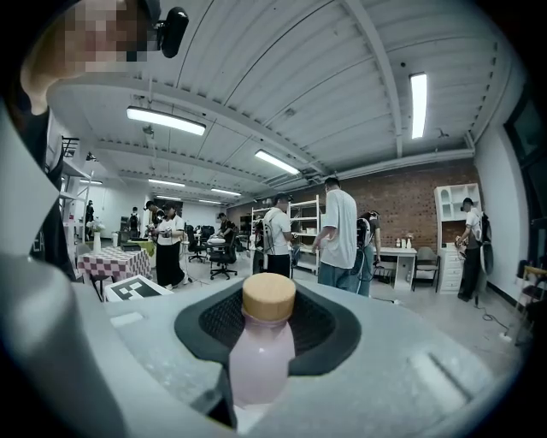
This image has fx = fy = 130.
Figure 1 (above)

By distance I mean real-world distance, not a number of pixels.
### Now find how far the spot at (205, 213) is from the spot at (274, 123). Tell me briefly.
Straight line: 530 cm.

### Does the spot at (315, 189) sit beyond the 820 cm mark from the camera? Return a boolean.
false

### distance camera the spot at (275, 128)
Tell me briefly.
Depth: 202 cm.

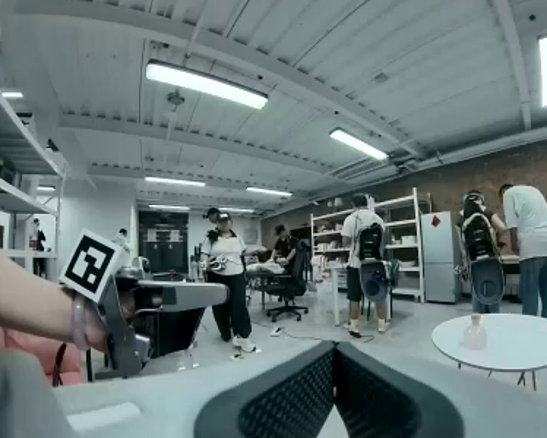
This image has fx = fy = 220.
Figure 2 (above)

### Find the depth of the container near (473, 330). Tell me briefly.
Approximately 44 cm.

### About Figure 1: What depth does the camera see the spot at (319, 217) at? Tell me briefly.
Roughly 303 cm.

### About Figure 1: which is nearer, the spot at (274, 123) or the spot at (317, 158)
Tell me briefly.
The spot at (274, 123).

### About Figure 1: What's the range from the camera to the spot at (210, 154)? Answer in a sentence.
The camera is 283 cm from the spot at (210, 154).

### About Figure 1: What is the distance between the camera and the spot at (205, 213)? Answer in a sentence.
It's roughly 585 cm from the lens.

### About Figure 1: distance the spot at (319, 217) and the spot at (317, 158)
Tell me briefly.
Around 146 cm, point to point.

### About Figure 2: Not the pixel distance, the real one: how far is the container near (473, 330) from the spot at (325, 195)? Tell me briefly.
543 cm or so.

